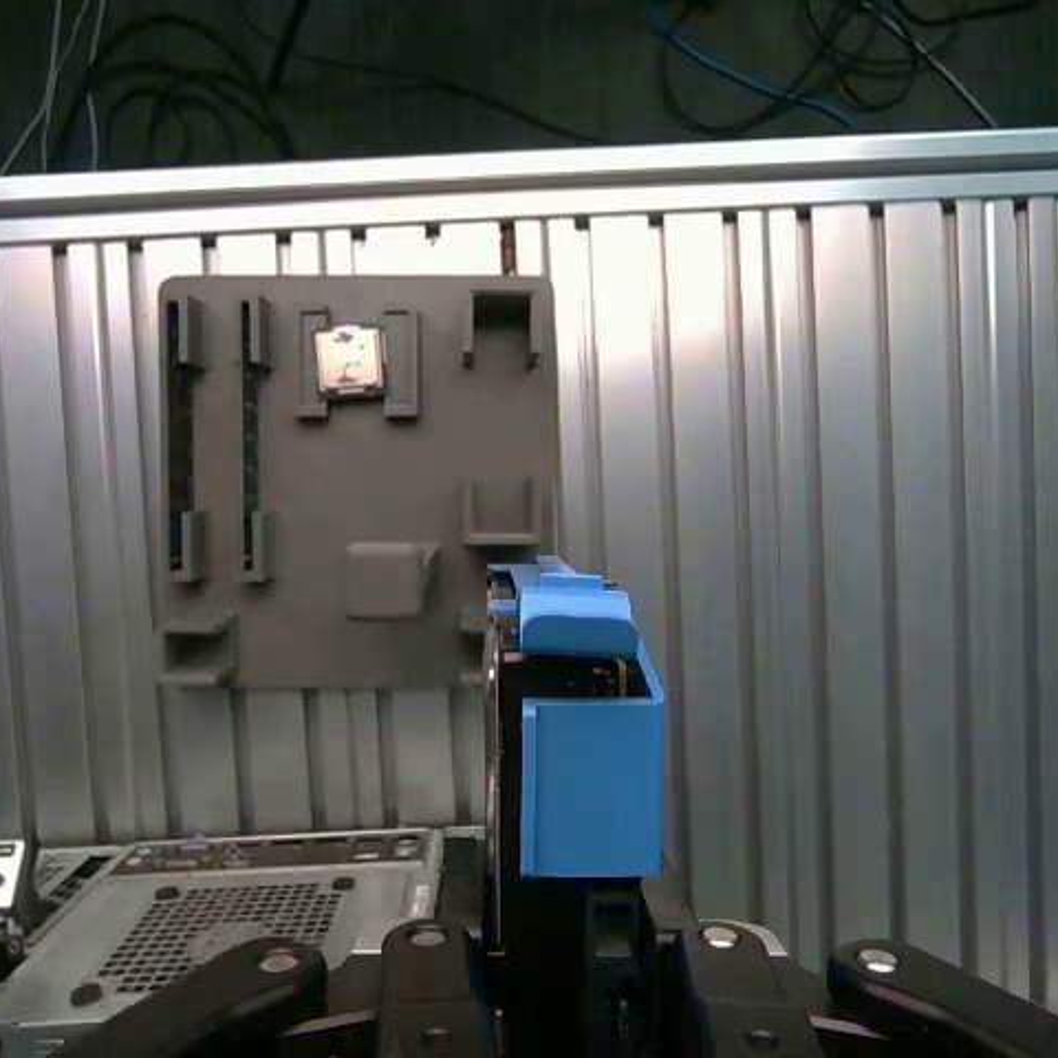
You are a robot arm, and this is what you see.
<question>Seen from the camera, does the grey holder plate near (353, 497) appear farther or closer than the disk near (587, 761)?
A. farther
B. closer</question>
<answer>A</answer>
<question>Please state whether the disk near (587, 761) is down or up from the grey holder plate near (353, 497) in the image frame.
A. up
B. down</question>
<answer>B</answer>
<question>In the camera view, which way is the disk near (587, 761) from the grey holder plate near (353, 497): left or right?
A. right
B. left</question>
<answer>A</answer>
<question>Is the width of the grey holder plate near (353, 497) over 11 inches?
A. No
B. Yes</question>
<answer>A</answer>
